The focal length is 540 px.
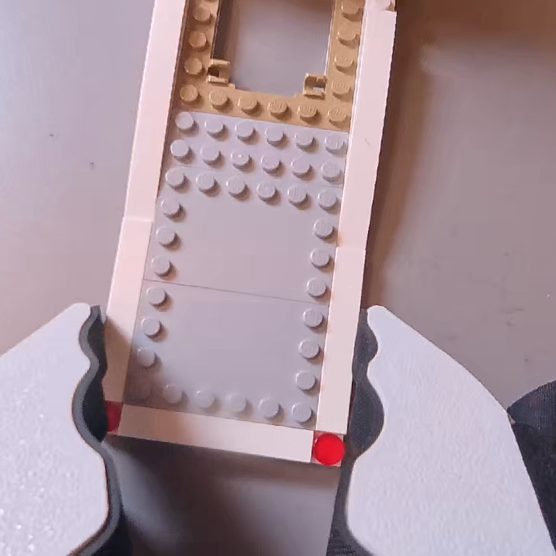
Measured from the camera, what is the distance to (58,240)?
14.6 cm

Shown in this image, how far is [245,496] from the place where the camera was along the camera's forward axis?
13.2 centimetres

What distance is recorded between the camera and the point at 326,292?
14.5cm

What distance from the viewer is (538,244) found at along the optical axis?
0.159 metres

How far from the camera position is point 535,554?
0.224 feet

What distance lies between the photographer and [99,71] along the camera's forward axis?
0.161 metres

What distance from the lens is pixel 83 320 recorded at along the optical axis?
0.371 ft
